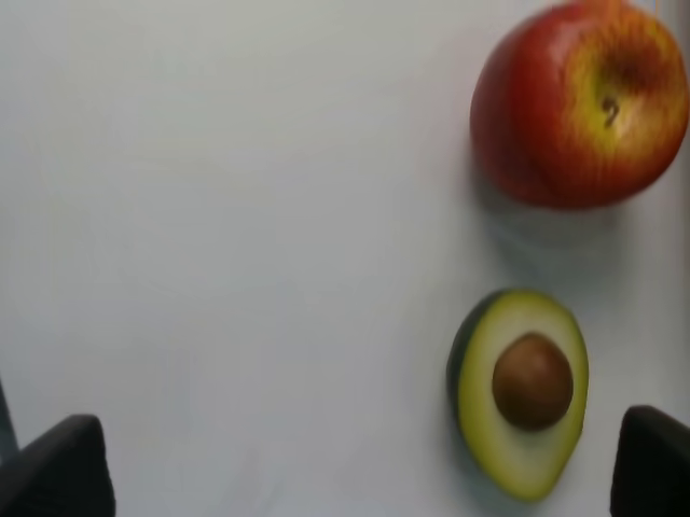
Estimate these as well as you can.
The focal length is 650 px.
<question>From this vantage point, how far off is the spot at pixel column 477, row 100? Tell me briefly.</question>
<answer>Roughly 25.1 cm.</answer>
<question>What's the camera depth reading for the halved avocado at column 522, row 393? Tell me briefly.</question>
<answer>Around 23.9 cm.</answer>
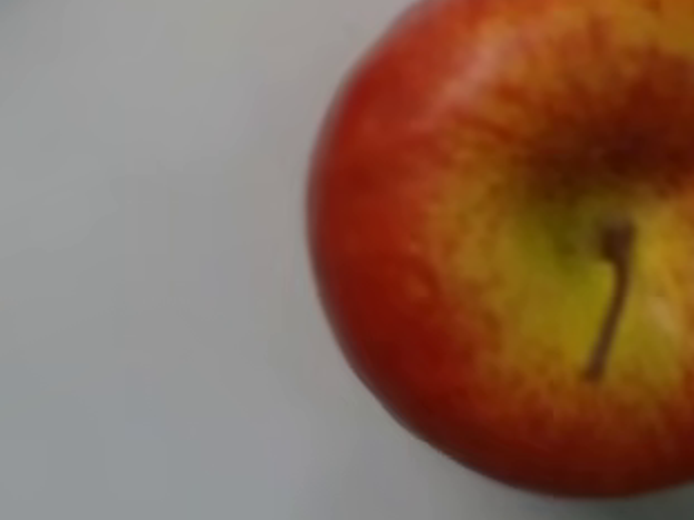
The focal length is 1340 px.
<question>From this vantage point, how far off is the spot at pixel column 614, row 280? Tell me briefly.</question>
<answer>Roughly 17.0 cm.</answer>
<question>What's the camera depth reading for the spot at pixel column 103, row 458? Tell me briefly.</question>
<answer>Around 24.6 cm.</answer>
